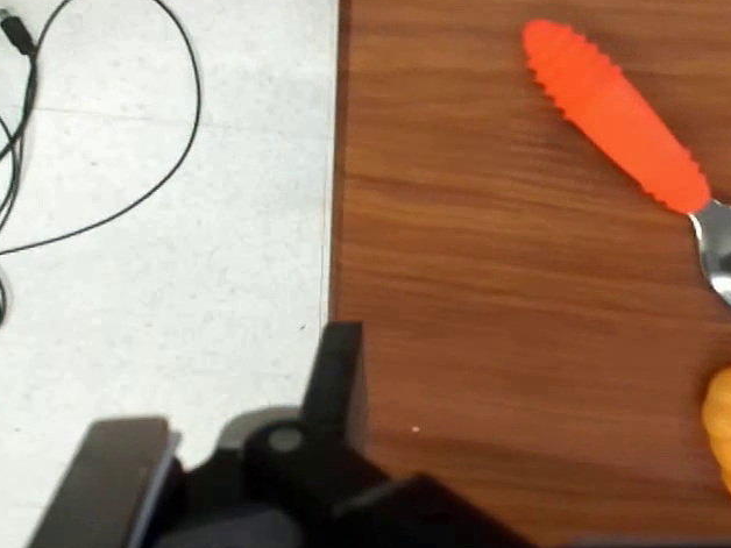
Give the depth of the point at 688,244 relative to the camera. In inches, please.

Estimated at 11.5 in.

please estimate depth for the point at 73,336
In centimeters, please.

Estimated at 130.3 cm.

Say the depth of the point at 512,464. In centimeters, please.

Close to 33.2 cm.

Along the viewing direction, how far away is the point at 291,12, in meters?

Close to 1.095 m.

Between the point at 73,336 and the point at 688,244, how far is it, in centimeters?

Looks like 114.9 cm.

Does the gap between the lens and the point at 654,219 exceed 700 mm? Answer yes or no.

No.

